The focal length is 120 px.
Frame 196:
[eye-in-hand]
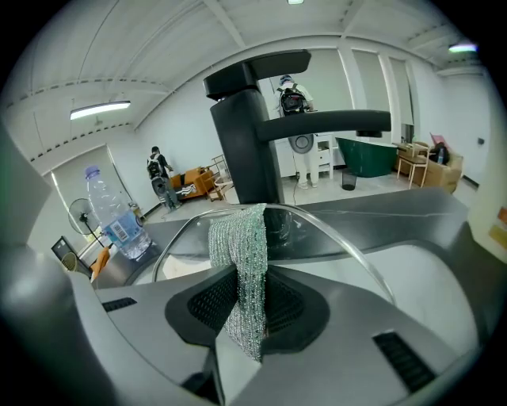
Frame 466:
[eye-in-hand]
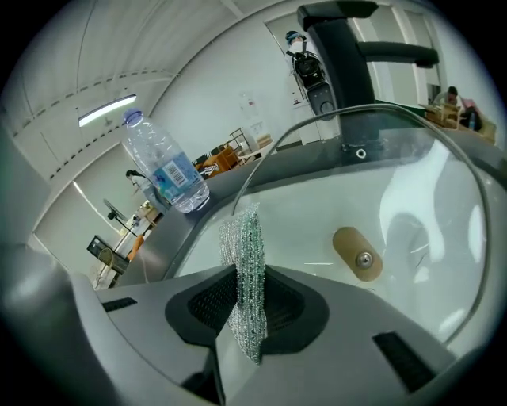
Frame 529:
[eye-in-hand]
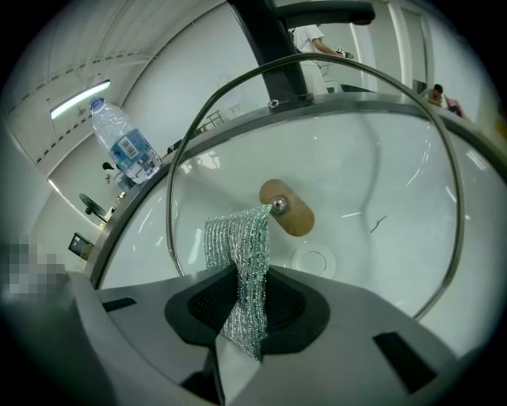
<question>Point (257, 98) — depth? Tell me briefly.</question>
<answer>Roughly 1768 millimetres from the viewpoint.</answer>
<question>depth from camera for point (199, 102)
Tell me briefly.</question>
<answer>The camera is 1897 millimetres from point (199, 102).</answer>
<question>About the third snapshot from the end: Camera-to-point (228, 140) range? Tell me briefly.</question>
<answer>It's 103 millimetres away.</answer>
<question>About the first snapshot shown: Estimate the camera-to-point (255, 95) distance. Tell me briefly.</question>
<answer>That's 79 millimetres.</answer>
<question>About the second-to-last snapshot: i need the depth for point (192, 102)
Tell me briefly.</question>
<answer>About 2051 millimetres.</answer>
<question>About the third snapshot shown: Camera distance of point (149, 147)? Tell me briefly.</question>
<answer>Maybe 166 millimetres.</answer>
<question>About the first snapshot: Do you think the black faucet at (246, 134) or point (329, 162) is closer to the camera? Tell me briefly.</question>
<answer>It's the black faucet at (246, 134).</answer>
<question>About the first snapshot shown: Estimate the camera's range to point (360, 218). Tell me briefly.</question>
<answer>About 122 millimetres.</answer>
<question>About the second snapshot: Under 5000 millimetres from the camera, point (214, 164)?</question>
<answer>yes</answer>
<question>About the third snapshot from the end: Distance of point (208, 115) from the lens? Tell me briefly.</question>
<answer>Approximately 2110 millimetres.</answer>
